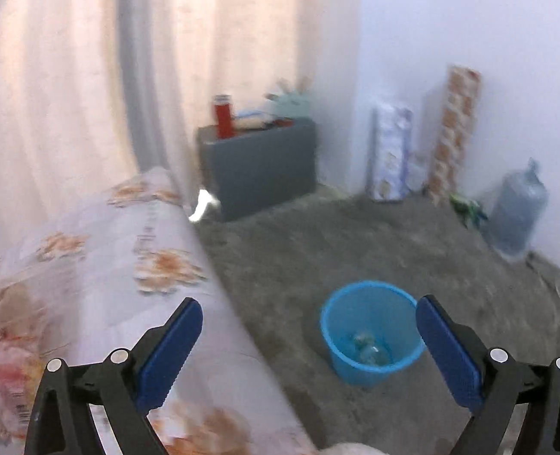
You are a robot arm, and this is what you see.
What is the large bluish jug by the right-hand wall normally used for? Holding drinking water
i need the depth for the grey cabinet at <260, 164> Around 1138 millimeters.
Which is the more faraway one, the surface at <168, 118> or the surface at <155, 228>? The surface at <168, 118>.
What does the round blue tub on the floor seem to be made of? Plastic
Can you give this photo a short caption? Gripper's view of a room with floral fabric and a blue tub
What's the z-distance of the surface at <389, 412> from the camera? Somewhere near 464 millimeters.
